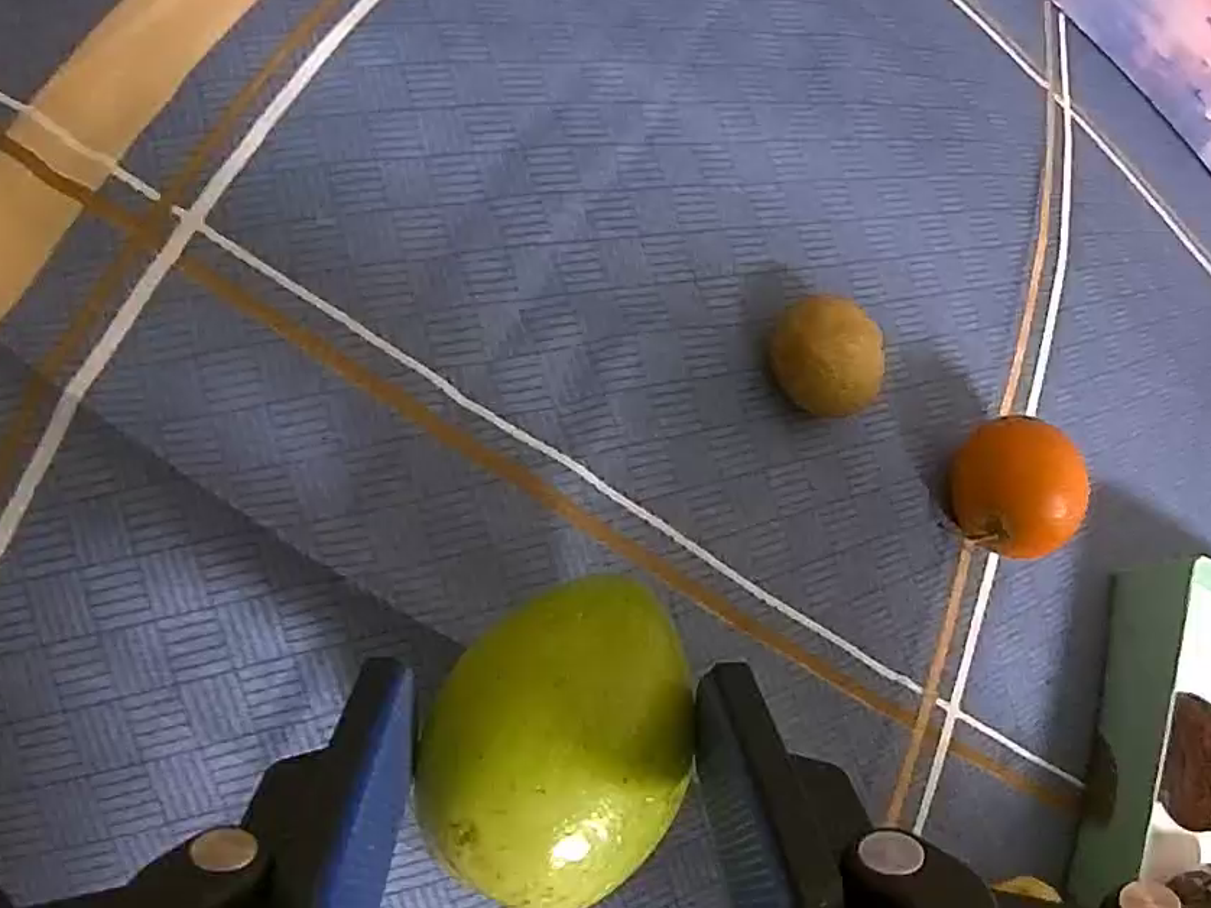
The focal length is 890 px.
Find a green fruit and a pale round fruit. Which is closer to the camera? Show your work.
Green fruit: at (558, 732), depth ≈ 10.9 cm
Pale round fruit: at (822, 353), depth ≈ 17.9 cm
Depths: 10.9 < 17.9
Closer: green fruit
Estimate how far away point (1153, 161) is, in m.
0.292
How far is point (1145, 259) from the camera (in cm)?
26.6
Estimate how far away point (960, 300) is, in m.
0.221
